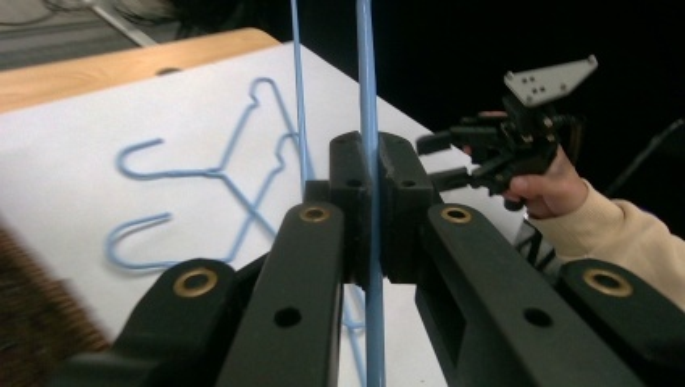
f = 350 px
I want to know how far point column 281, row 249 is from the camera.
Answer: Around 6.8 centimeters.
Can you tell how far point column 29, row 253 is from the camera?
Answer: 16.6 centimeters from the camera.
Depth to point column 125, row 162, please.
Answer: 35.4 centimeters from the camera.
